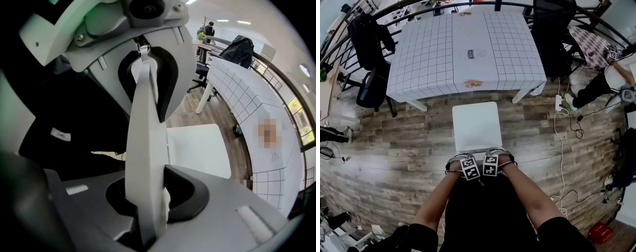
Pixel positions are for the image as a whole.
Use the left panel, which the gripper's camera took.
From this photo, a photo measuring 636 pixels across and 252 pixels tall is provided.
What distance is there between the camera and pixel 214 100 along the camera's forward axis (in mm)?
1110

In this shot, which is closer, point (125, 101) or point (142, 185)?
point (142, 185)

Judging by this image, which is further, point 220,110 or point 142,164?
point 220,110

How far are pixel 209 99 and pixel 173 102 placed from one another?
138.9 centimetres

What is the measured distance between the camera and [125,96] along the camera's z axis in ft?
0.227

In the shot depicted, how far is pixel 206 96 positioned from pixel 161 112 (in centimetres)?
90.9

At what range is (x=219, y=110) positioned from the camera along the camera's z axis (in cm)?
100.7

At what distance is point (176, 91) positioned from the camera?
7.1 centimetres

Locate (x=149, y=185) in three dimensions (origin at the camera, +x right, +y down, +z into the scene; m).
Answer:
(-0.006, 0.038, 0.041)

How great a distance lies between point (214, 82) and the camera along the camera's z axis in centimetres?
49.3

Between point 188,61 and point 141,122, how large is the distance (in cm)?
6.8

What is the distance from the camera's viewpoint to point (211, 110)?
1.008 metres

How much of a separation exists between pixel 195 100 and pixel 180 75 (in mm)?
1276

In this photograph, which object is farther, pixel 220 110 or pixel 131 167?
pixel 220 110

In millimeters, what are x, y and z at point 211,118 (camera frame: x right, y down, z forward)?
(786, -142, 954)

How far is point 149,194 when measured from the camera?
3.8cm

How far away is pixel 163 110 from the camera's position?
89mm
